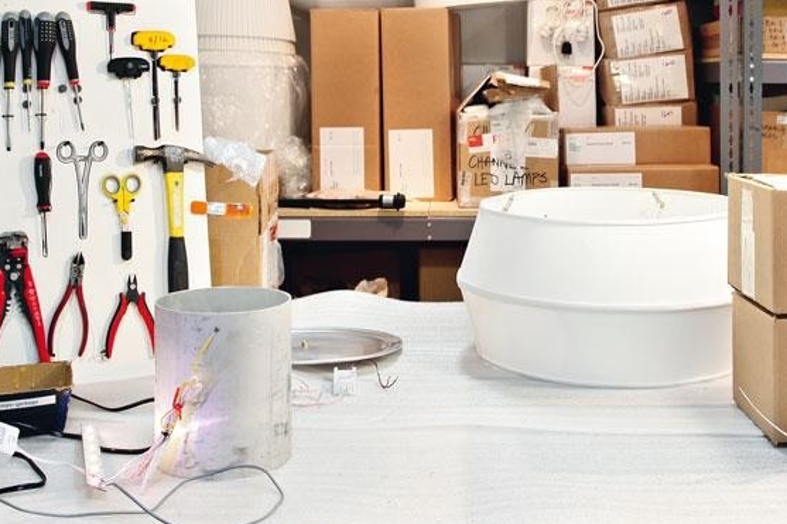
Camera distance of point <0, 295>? 267.2 cm
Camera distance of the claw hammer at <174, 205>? 282.1 cm
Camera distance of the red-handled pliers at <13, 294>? 269.7 cm
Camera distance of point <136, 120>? 283.8 cm
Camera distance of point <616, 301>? 233.6 cm
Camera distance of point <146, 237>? 280.3 cm
